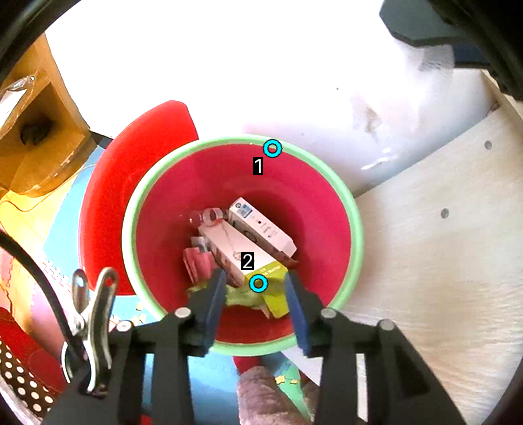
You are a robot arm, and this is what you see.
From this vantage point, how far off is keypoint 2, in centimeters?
About 23.3 centimetres from the camera.
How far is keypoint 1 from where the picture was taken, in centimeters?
About 23.9 centimetres.
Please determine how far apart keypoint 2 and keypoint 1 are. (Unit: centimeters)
About 16.8 centimetres.
